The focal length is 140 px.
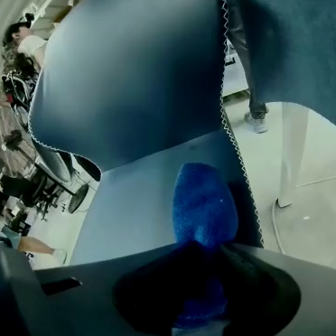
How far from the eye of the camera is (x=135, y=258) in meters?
0.07

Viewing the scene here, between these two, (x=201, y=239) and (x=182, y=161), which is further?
(x=182, y=161)

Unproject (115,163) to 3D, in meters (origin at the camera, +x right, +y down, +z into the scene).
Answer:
(-0.137, -0.011, 0.369)

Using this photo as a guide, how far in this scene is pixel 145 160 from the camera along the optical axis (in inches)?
12.39

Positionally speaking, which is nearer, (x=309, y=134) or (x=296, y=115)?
(x=296, y=115)

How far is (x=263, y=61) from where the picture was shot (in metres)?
0.15

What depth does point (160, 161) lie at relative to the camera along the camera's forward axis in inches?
11.02

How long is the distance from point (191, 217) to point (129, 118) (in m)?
0.23

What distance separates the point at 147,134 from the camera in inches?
11.16

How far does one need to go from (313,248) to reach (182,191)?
0.56m

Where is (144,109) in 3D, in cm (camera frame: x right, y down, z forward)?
(-4.4, -10.5, 24.4)

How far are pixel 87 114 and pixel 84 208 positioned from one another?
1475 mm

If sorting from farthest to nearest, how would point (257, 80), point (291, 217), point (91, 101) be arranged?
1. point (291, 217)
2. point (91, 101)
3. point (257, 80)

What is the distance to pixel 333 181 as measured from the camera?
310mm

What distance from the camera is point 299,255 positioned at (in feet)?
0.91

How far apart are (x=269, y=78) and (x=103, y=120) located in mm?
319

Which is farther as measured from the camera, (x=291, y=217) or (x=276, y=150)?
(x=276, y=150)

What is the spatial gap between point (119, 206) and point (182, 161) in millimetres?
150

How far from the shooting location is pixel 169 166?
252mm

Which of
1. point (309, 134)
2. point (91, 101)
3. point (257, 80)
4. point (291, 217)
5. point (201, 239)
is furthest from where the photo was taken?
point (309, 134)

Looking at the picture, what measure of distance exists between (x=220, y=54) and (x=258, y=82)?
0.10 meters

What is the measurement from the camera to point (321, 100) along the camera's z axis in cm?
9.2

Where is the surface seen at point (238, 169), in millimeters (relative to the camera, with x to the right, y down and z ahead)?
(95, 1, 171)
